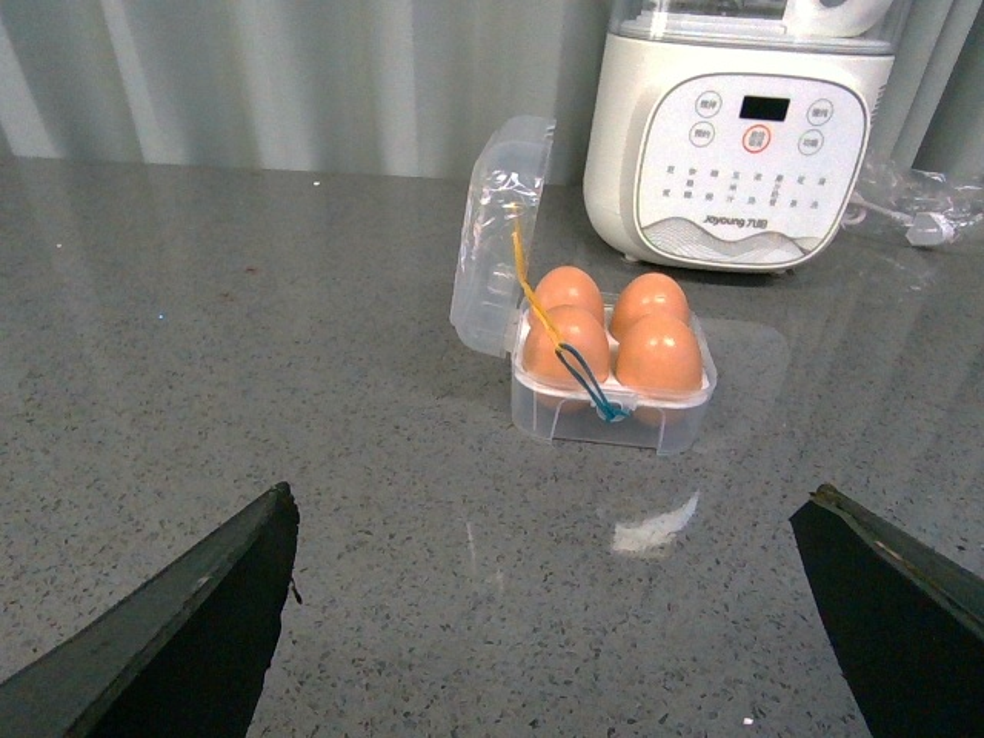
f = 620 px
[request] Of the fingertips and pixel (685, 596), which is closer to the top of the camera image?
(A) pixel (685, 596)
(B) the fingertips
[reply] (B) the fingertips
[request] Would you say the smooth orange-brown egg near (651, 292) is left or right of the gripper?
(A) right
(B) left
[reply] (A) right
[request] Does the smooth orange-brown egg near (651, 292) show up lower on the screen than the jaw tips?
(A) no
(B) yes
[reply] (A) no
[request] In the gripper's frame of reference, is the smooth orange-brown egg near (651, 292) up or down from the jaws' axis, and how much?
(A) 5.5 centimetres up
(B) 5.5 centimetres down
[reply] (B) 5.5 centimetres down
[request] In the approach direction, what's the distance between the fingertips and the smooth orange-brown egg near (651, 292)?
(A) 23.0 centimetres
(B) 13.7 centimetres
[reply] (A) 23.0 centimetres
